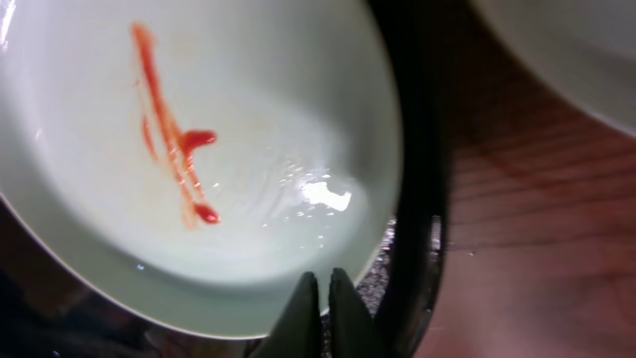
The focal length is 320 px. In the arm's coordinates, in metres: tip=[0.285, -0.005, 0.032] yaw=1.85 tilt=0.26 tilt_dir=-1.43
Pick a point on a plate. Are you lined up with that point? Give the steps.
Plate: pixel (199, 199)
Going straight down, the gripper lands at: (341, 223)
Error right in the image ≈ -0.066 m
Error up in the image ≈ 0.003 m
Image right, in the arm's axes = (cos(yaw), sin(yaw)) = (cos(1.85), sin(1.85)) = (-0.276, 0.961)
Image up, in the arm's axes = (-sin(yaw), cos(yaw)) = (-0.961, -0.276)
Move = error right * image right + error up * image up = -0.066 * (-0.276, 0.961) + 0.003 * (-0.961, -0.276) = (0.015, -0.064) m
New position = tip + move = (0.285, -0.005) + (0.015, -0.064) = (0.300, -0.069) m
Distance to move = sqrt(0.015^2 + (-0.064)^2) = 0.066 m
Lined up (within 0.02 m)? 0.066 >= 0.02, so no
